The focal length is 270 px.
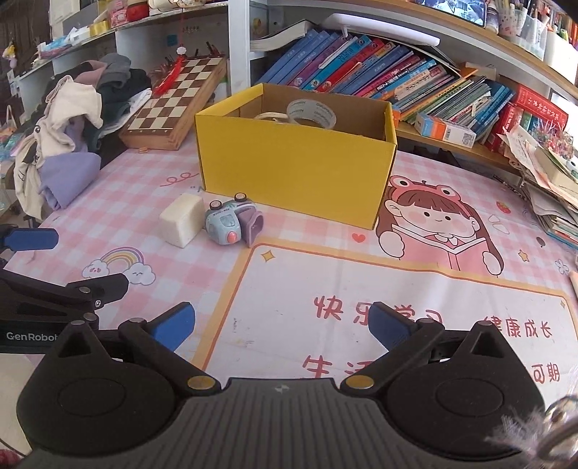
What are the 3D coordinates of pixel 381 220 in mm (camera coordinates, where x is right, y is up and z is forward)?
(137, 27, 345)

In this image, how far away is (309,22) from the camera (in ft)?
1.498

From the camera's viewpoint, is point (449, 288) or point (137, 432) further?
point (449, 288)

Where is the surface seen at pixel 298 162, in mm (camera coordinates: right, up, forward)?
(21, 88, 297)

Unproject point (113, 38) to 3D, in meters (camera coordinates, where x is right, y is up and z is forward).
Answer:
(-0.676, 0.823, 0.706)

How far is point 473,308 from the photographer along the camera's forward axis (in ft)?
0.788

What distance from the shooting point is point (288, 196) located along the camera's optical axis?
33.6 centimetres

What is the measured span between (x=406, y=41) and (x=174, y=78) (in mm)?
531

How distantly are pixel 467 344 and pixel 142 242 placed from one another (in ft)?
1.084

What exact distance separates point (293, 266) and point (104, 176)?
1.313 ft

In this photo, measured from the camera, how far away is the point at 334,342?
22.1 cm

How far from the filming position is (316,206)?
33.2 centimetres

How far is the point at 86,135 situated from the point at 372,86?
63.6cm

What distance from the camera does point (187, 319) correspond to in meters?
0.114

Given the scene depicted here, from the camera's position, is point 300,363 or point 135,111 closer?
point 300,363

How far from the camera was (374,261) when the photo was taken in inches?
11.44

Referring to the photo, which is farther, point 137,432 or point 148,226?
point 148,226

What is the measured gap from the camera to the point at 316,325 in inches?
9.20

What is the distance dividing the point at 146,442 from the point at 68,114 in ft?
1.809

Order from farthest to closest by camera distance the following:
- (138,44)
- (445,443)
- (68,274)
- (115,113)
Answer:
(138,44)
(115,113)
(68,274)
(445,443)

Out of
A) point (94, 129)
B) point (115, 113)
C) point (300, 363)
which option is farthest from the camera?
point (115, 113)

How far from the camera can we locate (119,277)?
157 millimetres

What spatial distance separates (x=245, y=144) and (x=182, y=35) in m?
0.772
